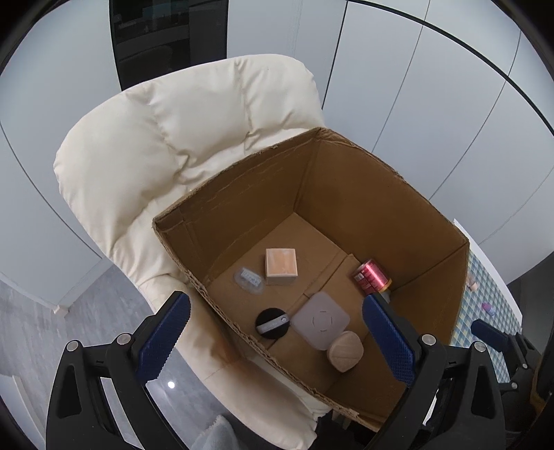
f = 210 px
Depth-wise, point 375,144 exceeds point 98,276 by 0.416 metres.
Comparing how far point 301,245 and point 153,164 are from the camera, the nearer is point 153,164.
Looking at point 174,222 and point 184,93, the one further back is point 184,93.
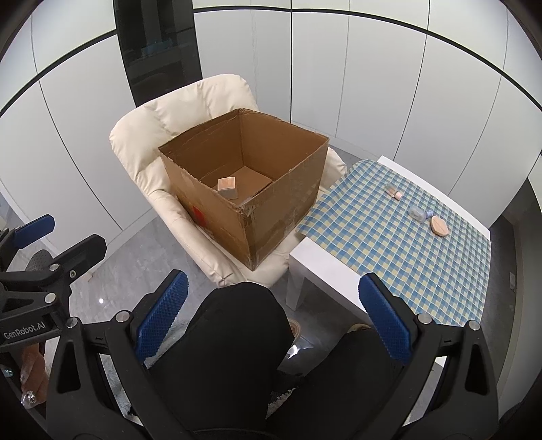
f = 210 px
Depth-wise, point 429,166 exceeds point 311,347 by 0.349 metres.
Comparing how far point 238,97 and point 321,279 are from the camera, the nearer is point 321,279.
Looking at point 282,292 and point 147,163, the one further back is point 282,292.
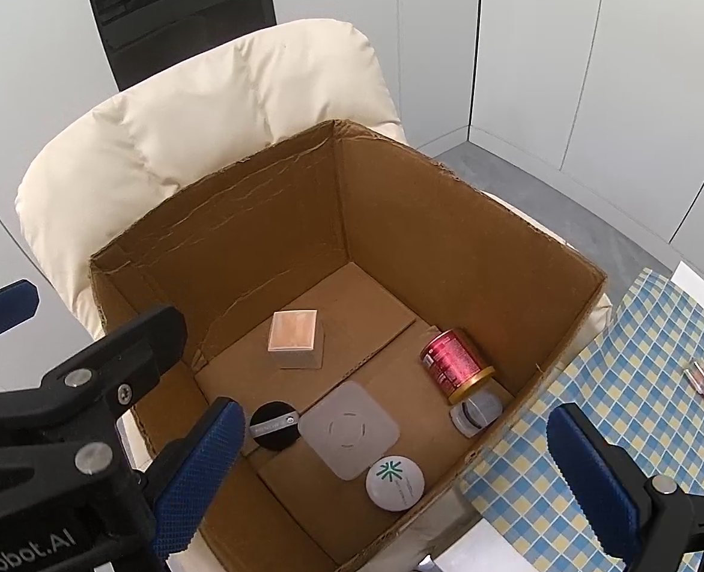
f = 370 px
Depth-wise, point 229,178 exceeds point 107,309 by 0.082 metres.
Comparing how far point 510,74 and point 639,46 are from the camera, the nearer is point 639,46.
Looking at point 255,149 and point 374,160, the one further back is point 255,149.
